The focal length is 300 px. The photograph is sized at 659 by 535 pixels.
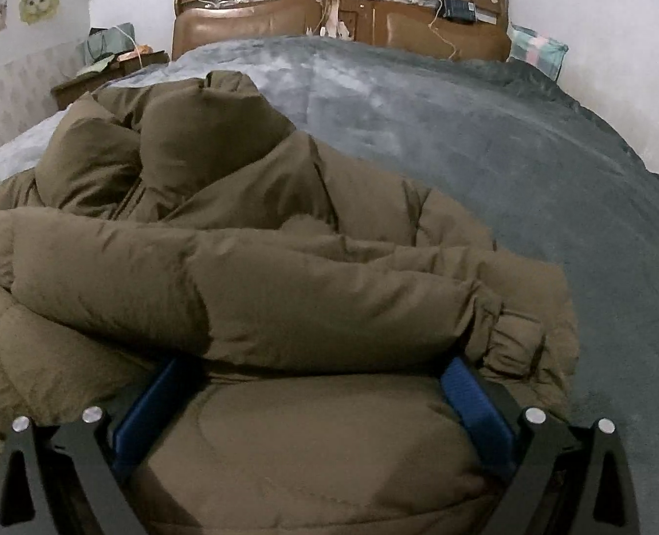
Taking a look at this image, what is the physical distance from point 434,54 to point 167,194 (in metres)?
1.495

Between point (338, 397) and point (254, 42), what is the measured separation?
4.190 feet

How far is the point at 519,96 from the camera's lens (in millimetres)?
684

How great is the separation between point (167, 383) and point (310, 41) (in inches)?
48.18

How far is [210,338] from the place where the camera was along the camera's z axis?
8.4cm

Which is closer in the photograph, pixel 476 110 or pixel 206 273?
pixel 206 273

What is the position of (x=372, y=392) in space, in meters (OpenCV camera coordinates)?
(0.014, 0.038, 0.087)

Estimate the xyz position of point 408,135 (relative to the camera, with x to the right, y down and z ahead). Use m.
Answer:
(0.087, -0.143, 0.300)

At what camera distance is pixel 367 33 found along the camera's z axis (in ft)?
3.726

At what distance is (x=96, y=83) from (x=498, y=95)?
1.805 metres

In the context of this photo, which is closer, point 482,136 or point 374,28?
point 482,136

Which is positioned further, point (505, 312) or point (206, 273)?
point (505, 312)

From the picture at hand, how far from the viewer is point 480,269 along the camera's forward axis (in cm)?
11.2

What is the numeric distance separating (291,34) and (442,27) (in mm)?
752

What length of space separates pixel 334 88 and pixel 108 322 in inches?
20.17

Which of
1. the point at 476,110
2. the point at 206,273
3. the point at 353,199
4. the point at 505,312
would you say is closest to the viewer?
the point at 206,273

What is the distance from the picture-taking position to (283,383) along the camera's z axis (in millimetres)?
91

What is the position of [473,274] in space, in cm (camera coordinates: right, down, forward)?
(5.8, 0.3, 11.3)

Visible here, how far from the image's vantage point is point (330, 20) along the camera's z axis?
1125mm

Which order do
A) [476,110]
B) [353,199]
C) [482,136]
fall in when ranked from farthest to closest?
1. [476,110]
2. [482,136]
3. [353,199]

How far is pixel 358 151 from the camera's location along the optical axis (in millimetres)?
259

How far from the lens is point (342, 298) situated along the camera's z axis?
0.287 feet

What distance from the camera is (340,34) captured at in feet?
3.792
